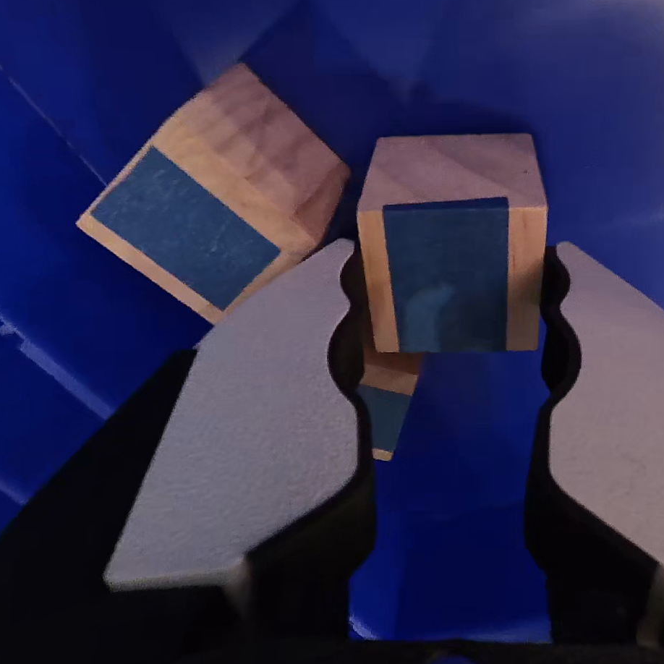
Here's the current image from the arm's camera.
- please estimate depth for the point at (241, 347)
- approximately 3.9 in
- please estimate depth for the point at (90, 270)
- approximately 6.8 in
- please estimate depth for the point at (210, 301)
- approximately 5.9 in
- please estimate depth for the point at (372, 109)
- approximately 5.8 in
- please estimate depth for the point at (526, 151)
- approximately 5.0 in
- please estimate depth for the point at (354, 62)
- approximately 5.5 in
